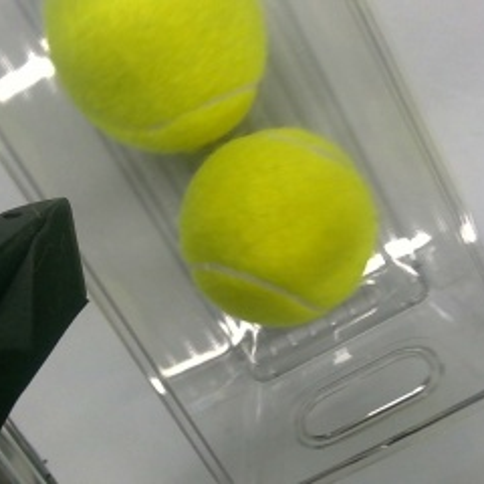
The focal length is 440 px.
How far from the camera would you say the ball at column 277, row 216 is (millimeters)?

130 mm

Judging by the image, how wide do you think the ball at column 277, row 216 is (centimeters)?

6.5 cm

